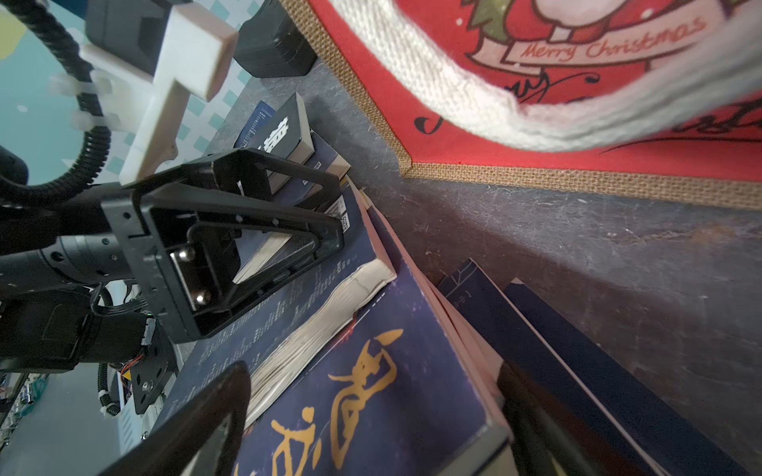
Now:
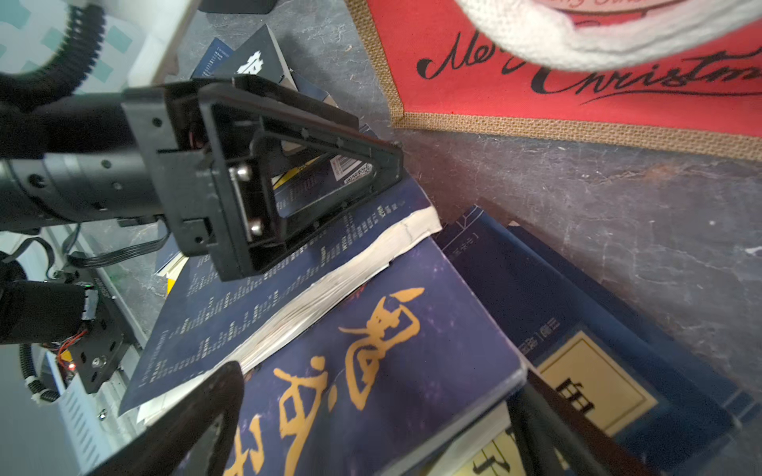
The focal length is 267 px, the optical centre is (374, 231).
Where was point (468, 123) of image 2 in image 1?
[476, 174]
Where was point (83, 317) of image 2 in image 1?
[142, 342]
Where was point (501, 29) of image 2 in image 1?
[449, 109]
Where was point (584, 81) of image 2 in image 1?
hidden
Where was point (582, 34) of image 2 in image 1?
[525, 116]
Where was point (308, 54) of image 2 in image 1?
[335, 109]
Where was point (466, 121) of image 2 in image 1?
[474, 172]
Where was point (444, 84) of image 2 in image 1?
[446, 137]
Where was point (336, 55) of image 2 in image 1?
[358, 109]
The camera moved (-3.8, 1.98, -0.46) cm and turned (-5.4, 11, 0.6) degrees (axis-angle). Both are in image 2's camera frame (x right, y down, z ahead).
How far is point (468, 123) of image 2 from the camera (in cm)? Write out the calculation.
In image 1: (476, 174)
Lens distortion: small, but non-square pixels can throw off triangulation
Depth by eye ≈ 21.3 cm
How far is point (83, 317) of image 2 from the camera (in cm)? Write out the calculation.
In image 1: (142, 342)
Lens distortion: small
With the camera's turn undone = (142, 342) rotated by (5.4, -11, -0.6) degrees = (47, 337)
Shift in x = 47 - 83 = -36 px
Pixels from centre = 47 - 374 = -327 px
Depth = (focal length · move right - pixels from centre · move ahead) / shift = (267 · (-3.8) - (-327) · (-0.46)) / (-36) = (-1014.6 - 150.42) / (-36) = -1165.02 / (-36) = 32.4 cm
